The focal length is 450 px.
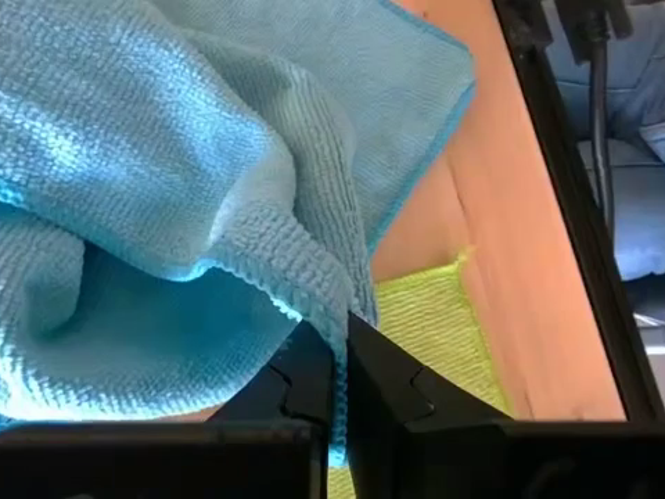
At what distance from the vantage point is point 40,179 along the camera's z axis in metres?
0.112

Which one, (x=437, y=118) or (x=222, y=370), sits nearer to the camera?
(x=222, y=370)

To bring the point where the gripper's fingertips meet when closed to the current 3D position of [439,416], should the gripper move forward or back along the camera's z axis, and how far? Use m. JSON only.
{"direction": "back", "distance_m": 0.050}

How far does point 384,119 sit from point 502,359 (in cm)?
10.5

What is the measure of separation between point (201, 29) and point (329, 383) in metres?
0.151

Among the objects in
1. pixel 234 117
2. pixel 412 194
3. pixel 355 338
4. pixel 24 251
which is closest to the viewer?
pixel 355 338

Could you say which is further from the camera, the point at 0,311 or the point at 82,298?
the point at 82,298

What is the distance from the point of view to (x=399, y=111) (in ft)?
0.605

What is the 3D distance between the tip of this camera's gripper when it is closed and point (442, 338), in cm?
7.9

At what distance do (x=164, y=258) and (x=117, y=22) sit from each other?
2.78 inches

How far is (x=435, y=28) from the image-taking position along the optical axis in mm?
196

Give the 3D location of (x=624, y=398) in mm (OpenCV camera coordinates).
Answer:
(122, 63, 196)

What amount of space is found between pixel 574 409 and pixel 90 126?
20.1 centimetres

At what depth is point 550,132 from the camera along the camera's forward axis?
0.216 meters

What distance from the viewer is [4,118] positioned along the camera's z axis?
10.9cm

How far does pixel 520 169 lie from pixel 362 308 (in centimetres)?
12.7

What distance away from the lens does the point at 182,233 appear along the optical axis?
4.91 inches

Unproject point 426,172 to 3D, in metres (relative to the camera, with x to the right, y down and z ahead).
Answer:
(0.038, -0.032, 0.190)

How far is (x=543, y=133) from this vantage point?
215 millimetres

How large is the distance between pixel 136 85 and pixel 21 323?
7.3 centimetres

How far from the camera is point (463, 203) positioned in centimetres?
19.3

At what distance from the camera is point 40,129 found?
4.45 inches

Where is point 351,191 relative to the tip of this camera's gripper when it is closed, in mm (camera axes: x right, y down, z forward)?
(4, -38, 29)

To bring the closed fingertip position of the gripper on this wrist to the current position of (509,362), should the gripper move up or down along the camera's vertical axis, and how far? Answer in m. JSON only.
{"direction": "down", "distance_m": 0.024}

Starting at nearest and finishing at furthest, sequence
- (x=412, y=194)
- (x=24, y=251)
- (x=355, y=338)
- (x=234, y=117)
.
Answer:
(x=355, y=338), (x=24, y=251), (x=234, y=117), (x=412, y=194)

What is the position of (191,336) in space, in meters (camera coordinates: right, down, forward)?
(-0.040, 0.024, 0.124)

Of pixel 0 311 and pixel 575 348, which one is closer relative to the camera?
pixel 0 311
